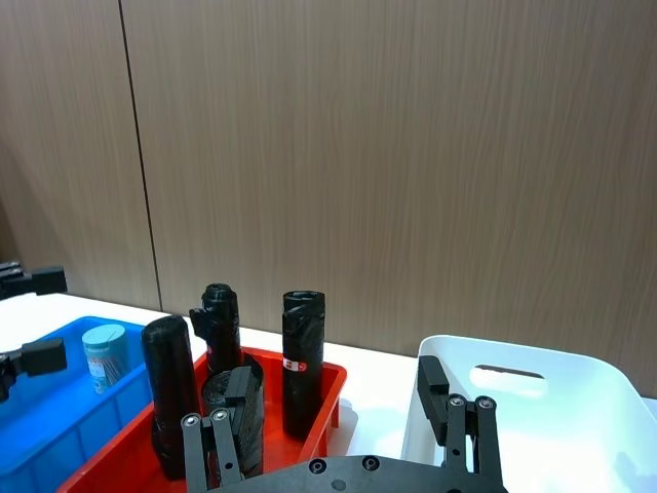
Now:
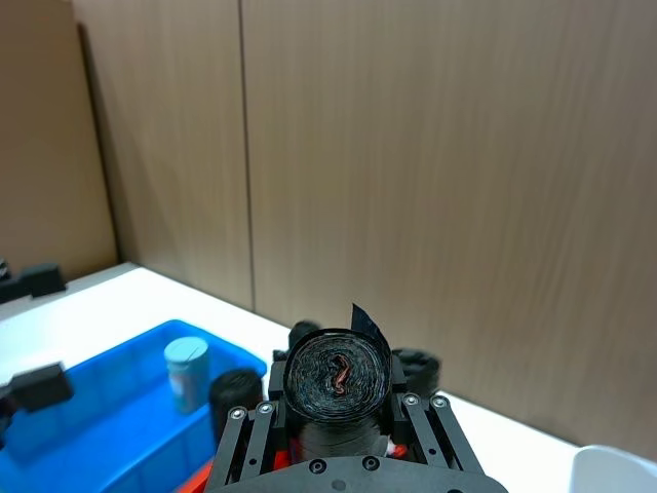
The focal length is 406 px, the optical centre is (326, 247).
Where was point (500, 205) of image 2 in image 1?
[359, 183]
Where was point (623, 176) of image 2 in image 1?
[435, 152]
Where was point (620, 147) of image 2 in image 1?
[430, 132]
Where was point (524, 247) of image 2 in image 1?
[380, 213]
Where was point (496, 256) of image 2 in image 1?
[362, 223]
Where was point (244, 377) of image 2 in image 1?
[171, 319]
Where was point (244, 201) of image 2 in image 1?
[144, 206]
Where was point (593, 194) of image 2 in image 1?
[419, 167]
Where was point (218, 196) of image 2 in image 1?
[116, 204]
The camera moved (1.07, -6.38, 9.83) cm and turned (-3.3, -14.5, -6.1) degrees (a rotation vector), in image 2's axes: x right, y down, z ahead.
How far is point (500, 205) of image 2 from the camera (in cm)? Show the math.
In image 1: (359, 183)
Lens distortion: small
Without the rotation = (359, 183) rotated by (3.3, 14.5, 6.1) degrees = (476, 164)
Shift in y = 164 - 205 = -41 px
Pixels from centre = 164 - 247 = -83 px
Depth = (focal length × move down - pixels from centre × move ahead) / shift = (406 × (-6.38) - (-83) × 9.83) / (-41) = (-2590.28 - (-815.89)) / (-41) = -1774.39 / (-41) = 43.3 cm
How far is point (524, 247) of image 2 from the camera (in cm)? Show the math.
In image 1: (380, 213)
Lens distortion: small
Without the rotation = (380, 213) rotated by (3.3, 14.5, 6.1) degrees = (496, 198)
Shift in y = 198 - 247 = -49 px
Pixels from centre = 198 - 247 = -49 px
Depth = (focal length × move down - pixels from centre × move ahead) / shift = (406 × (-6.38) - (-49) × 9.83) / (-49) = (-2590.28 - (-481.67)) / (-49) = -2108.61 / (-49) = 43.0 cm
